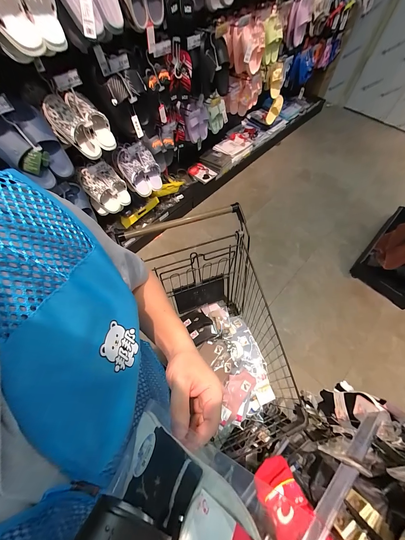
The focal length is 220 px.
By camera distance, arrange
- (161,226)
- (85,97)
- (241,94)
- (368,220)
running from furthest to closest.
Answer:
(368,220), (241,94), (85,97), (161,226)

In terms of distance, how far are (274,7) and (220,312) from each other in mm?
1878

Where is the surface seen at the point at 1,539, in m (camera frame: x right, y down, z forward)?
(-0.162, 0.217, 0.174)

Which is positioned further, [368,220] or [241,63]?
[368,220]

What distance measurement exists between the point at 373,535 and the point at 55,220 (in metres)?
0.69

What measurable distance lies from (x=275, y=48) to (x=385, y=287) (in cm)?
173.2

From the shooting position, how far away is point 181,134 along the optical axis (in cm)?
151.5

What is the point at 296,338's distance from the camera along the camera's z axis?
1.34m

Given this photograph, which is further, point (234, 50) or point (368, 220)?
point (368, 220)

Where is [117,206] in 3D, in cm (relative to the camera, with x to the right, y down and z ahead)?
(-48.5, -36.0, 123.3)

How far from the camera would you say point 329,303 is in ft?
5.08

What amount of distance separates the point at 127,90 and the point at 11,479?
1200 millimetres

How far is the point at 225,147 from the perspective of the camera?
1815 mm

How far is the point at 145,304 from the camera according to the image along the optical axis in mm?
402

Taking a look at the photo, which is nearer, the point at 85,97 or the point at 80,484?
the point at 80,484

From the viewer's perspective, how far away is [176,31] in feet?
3.33

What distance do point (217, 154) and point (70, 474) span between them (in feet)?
6.38

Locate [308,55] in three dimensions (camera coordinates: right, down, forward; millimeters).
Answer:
(821, -1661, 1680)

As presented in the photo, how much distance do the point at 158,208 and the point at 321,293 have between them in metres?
1.36

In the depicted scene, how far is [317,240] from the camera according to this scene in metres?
1.63

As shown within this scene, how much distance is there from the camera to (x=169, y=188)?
5.079 feet

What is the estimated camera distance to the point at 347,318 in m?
1.43

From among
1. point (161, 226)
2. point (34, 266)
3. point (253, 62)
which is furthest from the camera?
point (253, 62)
